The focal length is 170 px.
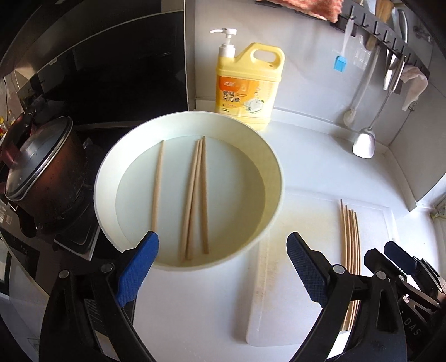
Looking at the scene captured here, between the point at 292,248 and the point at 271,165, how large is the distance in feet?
0.608

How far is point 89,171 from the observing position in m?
0.246

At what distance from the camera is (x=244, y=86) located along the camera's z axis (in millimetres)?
311

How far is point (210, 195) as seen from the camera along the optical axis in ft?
0.897

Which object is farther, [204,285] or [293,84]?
[293,84]

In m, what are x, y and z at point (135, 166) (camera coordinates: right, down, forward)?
(-0.170, -0.038, 0.298)

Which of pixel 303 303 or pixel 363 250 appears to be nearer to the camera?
pixel 303 303

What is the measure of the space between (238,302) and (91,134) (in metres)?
0.581

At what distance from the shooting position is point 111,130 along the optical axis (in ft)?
1.342

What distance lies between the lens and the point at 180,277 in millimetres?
217

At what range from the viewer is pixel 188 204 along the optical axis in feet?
0.838

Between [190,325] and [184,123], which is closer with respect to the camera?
[190,325]

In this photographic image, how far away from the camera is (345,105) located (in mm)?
372

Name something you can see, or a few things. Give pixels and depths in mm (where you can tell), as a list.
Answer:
- white cutting board (278, 292): 202 mm
- white bowl (273, 167): 261 mm
- dark lidded pot (42, 173)
- yellow dish-soap bottle (248, 89): 317 mm

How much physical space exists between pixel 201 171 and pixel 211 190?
0.042 m

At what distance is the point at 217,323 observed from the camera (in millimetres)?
179

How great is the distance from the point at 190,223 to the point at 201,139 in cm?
18.5

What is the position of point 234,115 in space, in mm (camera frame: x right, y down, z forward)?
(26, -167, 377)
